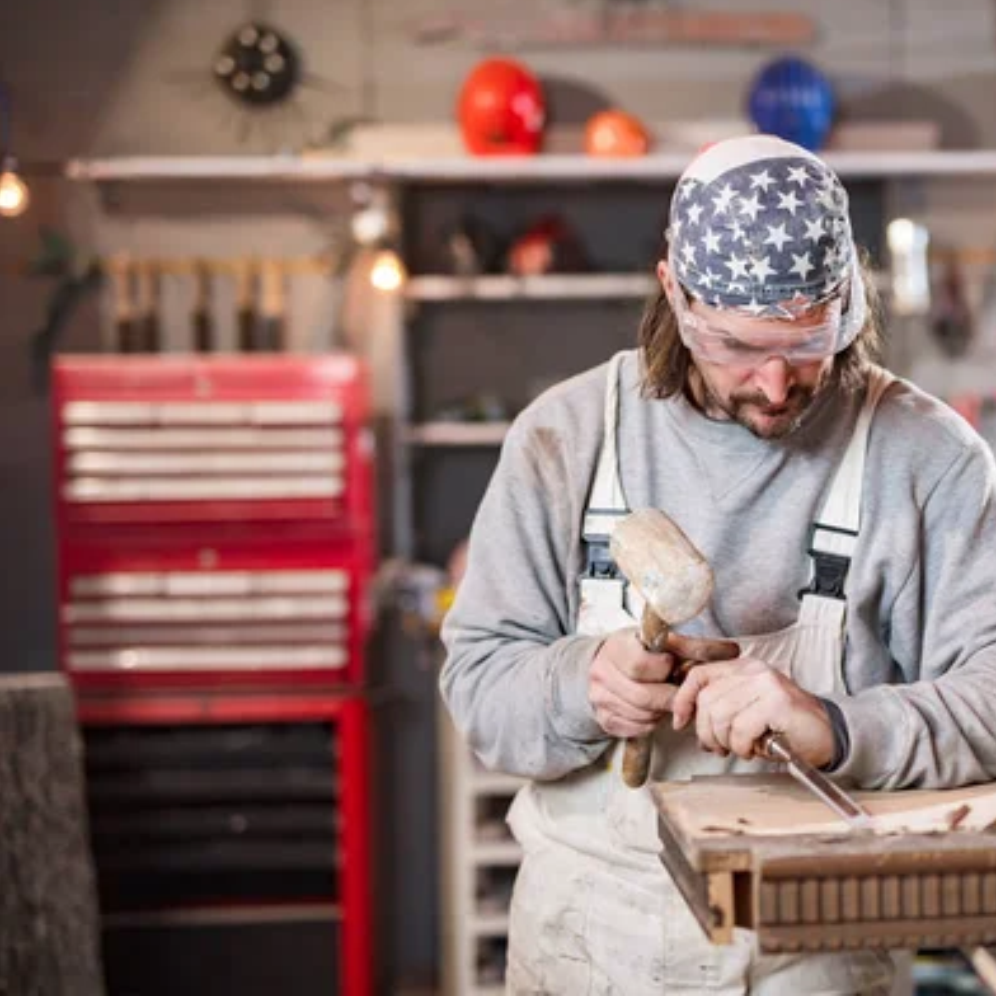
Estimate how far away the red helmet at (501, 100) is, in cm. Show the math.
Endpoints: (501, 56), (501, 156)
Actual size ≈ 29.4 cm
Apparent size = 156 − 56 = 100 px
Focal length ≈ 1770 px
Depth = focal length × actual size / apparent size = 1770 × 29.4 / 100 = 520.4 cm
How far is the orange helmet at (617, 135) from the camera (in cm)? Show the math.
Endpoints: (583, 135), (650, 135)
Actual size ≈ 19.7 cm
Apparent size = 650 − 583 = 67 px
Depth = focal length × actual size / apparent size = 1770 × 19.7 / 67 = 520.4 cm
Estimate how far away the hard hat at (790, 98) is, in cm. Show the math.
Endpoints: (749, 84), (835, 114)
Actual size ≈ 27.2 cm
Apparent size = √((835 − 749)² + (114 − 84)²) = 91 px
Depth = focal length × actual size / apparent size = 1770 × 27.2 / 91 = 529.1 cm
